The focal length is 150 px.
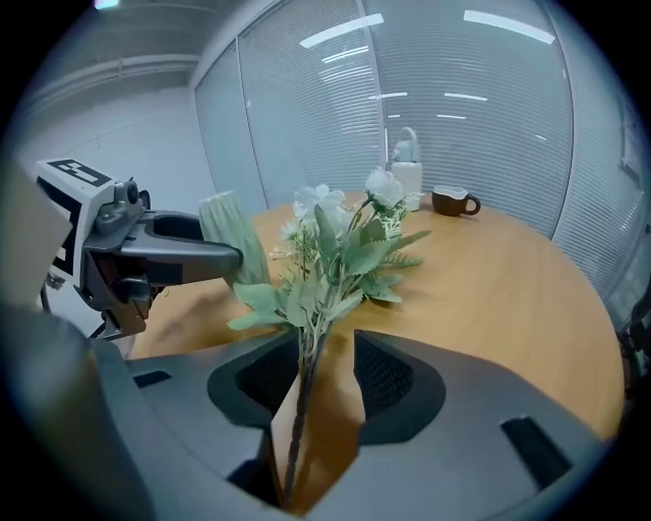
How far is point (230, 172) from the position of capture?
141.3 cm

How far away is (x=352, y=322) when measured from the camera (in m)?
0.139

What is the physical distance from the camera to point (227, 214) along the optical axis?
11.9cm

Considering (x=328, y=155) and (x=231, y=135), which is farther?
(x=231, y=135)

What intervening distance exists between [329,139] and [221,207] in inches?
37.51

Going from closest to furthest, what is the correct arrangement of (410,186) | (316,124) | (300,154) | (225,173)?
(410,186), (316,124), (300,154), (225,173)

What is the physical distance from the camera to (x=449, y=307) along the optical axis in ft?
0.425

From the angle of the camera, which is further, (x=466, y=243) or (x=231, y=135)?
(x=231, y=135)

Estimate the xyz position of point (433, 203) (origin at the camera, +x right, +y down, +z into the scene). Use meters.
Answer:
(0.296, -0.150, 0.358)

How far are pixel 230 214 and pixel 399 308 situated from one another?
183 millimetres

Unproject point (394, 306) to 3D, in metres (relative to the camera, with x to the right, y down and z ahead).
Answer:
(0.070, 0.050, 0.146)

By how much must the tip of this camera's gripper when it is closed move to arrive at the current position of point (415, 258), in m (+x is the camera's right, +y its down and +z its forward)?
(0.131, -0.051, 0.089)

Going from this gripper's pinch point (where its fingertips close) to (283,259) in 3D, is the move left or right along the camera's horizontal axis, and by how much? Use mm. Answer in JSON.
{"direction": "left", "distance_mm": 63}

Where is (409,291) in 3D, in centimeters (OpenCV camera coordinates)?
(9.4, 3.8, 15.9)

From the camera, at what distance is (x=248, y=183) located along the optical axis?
4.447 feet

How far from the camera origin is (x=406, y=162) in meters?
0.322

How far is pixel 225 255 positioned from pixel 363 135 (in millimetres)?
920

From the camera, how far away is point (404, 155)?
0.316 meters

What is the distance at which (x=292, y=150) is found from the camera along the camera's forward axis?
94.1 centimetres

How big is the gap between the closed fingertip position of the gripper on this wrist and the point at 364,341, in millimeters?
38

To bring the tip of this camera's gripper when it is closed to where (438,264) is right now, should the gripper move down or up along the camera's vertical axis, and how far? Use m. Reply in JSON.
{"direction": "up", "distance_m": 0.044}

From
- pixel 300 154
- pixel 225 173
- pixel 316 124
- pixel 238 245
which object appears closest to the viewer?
pixel 238 245

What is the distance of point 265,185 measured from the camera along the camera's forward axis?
1251 millimetres

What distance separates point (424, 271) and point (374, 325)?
4.26 inches

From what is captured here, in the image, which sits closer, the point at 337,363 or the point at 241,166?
the point at 337,363

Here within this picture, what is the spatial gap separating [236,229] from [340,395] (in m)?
0.158
